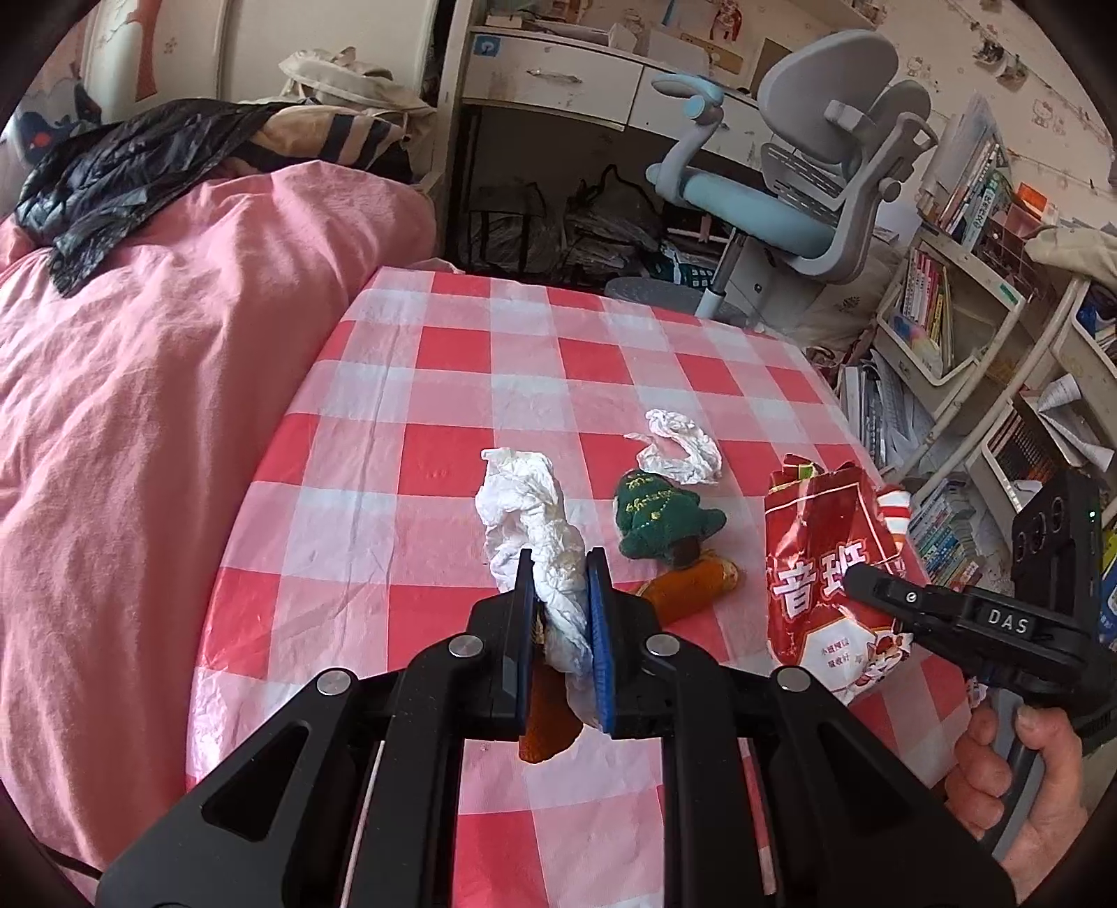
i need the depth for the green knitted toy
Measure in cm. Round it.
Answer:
21 cm.
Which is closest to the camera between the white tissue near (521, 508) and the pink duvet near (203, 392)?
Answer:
The white tissue.
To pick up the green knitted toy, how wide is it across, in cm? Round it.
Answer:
5 cm.
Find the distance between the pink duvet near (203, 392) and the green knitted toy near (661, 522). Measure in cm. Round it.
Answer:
27 cm.
